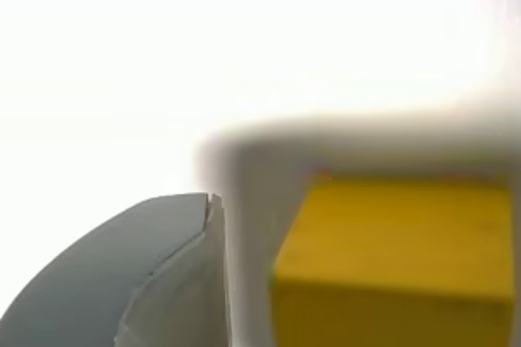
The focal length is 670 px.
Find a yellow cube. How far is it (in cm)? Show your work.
Position in the image: (391, 280)
Opposite edges: (273, 315), (512, 320)
Apparent size = √((512 - 273)² + (320 - 315)²) = 239 px
True size ≈ 4.1 cm
Distance from the camera = focal length × true size / apparent size = 670 × 4.1 / 239 = 11.5 cm
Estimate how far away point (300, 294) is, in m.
0.12
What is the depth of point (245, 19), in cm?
13.5
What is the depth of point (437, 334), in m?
0.12
